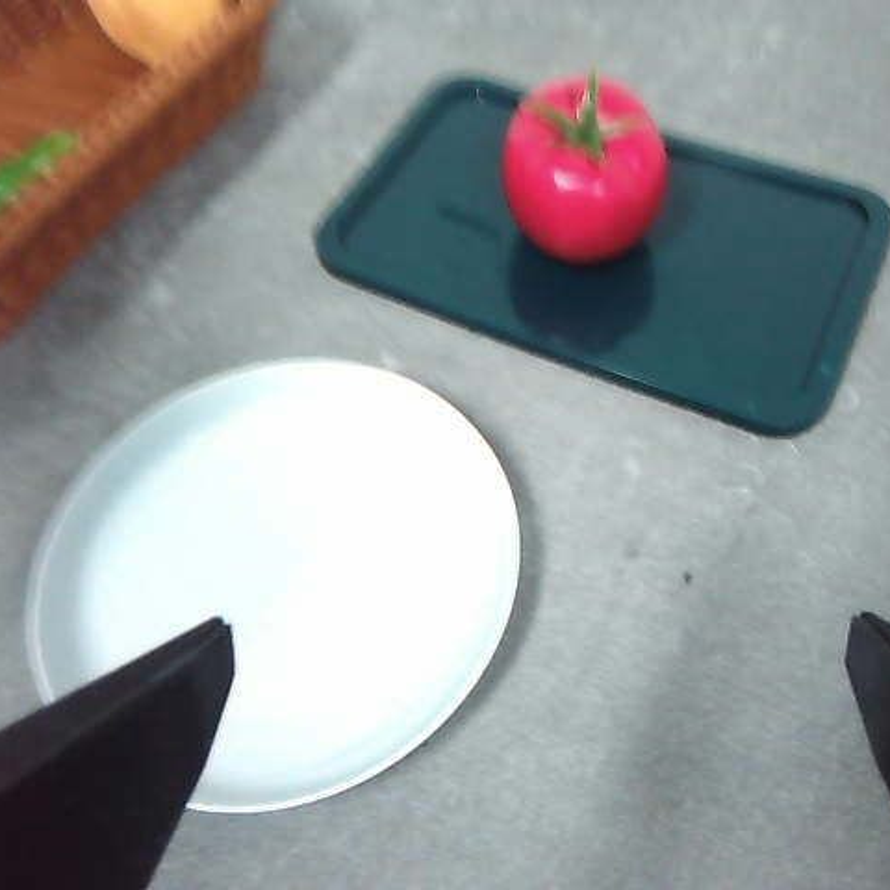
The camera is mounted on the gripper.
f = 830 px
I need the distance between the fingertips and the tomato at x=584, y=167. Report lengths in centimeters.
28.8 centimetres
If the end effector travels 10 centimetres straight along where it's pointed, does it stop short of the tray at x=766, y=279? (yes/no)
Yes
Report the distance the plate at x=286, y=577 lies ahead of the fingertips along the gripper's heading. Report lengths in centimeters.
19.0 centimetres
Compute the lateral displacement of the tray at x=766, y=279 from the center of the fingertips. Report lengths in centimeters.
Right by 11.2 centimetres
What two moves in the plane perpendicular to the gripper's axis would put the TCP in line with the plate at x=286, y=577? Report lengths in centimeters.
Left by 10.2 centimetres, down by 10.0 centimetres
